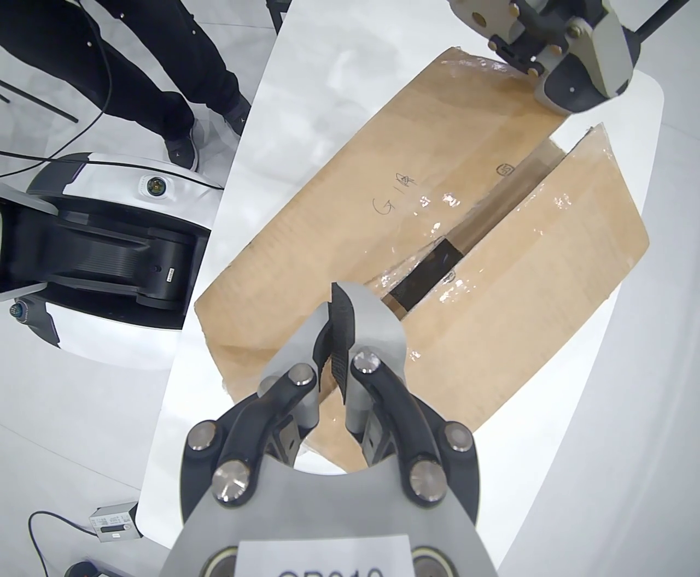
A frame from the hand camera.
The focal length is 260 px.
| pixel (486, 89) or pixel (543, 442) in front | pixel (486, 89) |
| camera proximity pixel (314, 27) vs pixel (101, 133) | pixel (314, 27) |
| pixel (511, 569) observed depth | 94.2 cm |
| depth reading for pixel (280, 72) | 37.4 cm |
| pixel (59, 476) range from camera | 88.6 cm |
